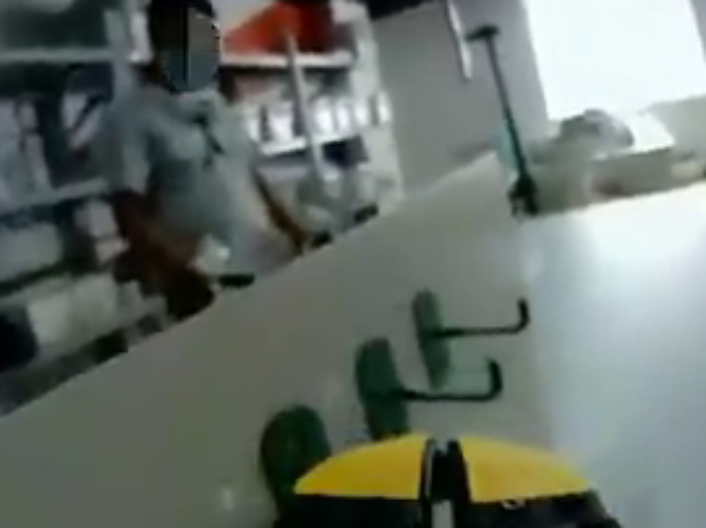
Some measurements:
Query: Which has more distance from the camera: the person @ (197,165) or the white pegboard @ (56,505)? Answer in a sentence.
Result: Out of the white pegboard @ (56,505) and the person @ (197,165), the one further from the camera is the person.
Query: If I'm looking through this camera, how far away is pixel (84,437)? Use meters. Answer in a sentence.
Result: From where the picture was taken, pixel (84,437) is about 0.088 meters away.
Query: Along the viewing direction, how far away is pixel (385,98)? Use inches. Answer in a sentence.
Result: In this image, the depth of pixel (385,98) is roughly 193.6 inches.
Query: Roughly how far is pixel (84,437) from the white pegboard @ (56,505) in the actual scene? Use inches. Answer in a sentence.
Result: A string stretched from pixel (84,437) to the white pegboard @ (56,505) would measure 0.6 inches.
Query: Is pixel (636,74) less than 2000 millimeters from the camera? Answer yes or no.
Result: No
